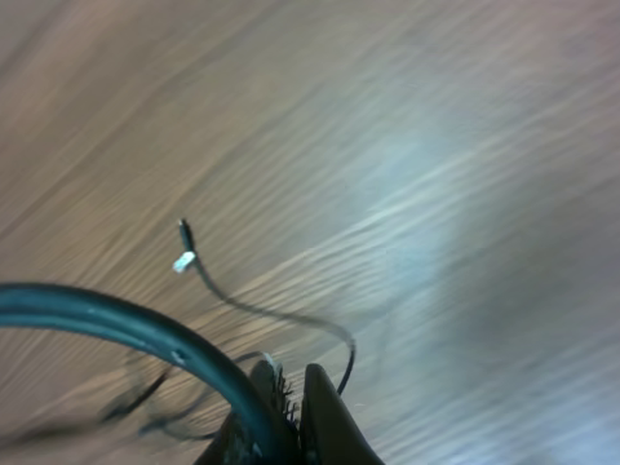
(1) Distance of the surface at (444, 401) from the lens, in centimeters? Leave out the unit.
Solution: 34.7
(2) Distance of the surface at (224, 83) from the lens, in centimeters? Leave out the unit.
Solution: 39.7
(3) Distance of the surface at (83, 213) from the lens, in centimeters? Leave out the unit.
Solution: 45.6
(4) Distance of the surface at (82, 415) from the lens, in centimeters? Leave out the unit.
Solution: 46.7
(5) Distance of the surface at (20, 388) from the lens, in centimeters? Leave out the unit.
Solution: 49.6
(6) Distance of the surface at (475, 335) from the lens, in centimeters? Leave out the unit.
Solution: 33.8
